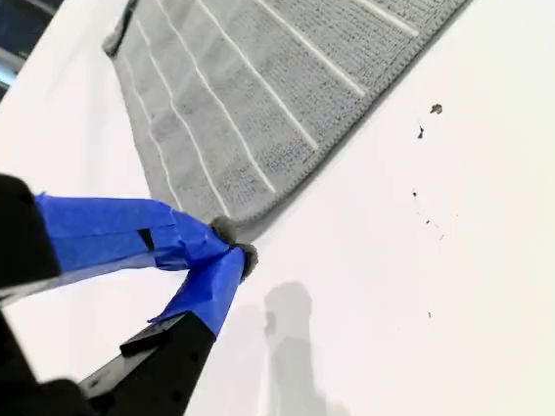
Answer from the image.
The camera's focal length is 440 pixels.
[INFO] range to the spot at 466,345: 10.8 cm
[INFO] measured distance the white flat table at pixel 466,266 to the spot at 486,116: 4.3 cm
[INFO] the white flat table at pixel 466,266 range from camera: 11.4 cm
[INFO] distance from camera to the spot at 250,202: 17.7 cm
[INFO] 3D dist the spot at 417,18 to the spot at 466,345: 10.7 cm
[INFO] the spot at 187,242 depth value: 11.0 cm
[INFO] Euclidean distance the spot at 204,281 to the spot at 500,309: 7.3 cm
